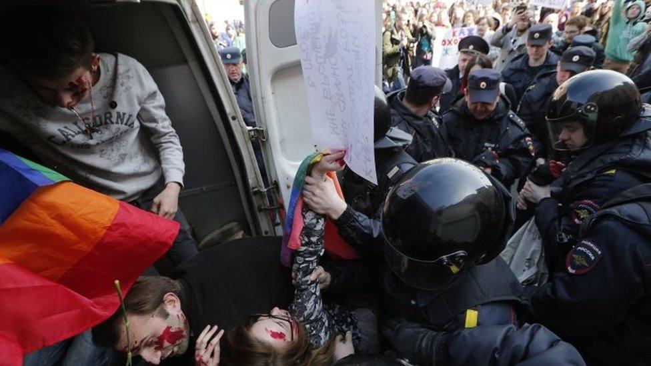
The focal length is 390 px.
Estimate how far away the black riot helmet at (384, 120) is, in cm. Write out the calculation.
Opposite edges: (377, 86), (377, 149)
Actual span ≈ 34.0 cm
Span in the image = 149 - 86 = 63 px
Depth = focal length * actual span / span in the image = 390 * 34.0 / 63 = 210.5 cm
